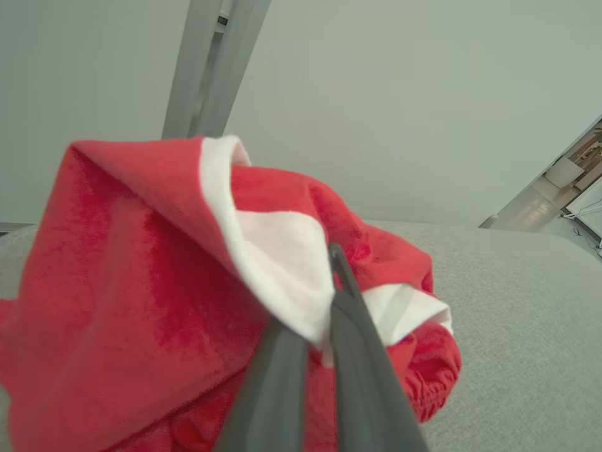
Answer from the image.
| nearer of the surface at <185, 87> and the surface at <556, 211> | surface at <185, 87> |
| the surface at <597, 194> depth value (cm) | 276 |
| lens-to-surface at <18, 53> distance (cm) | 31 |
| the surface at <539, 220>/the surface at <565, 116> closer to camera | surface at <565, 116> |
